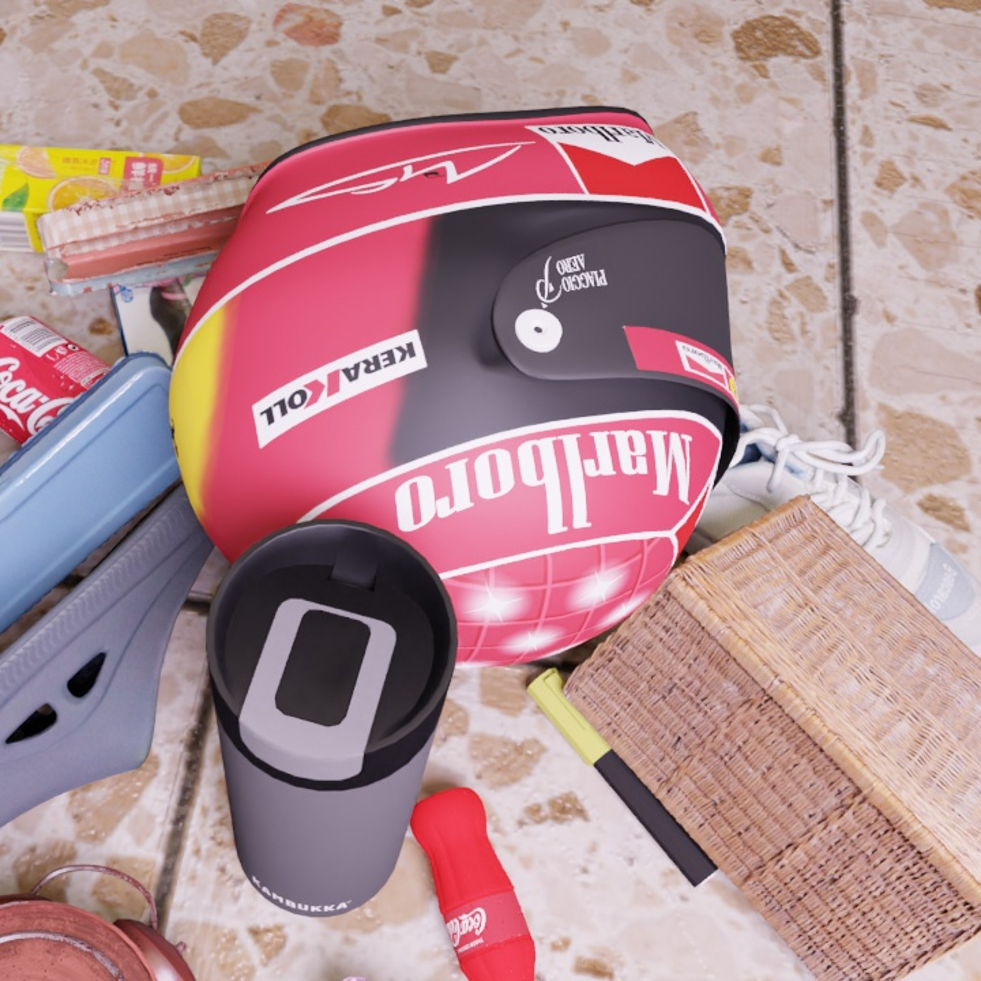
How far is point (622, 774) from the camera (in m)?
0.608
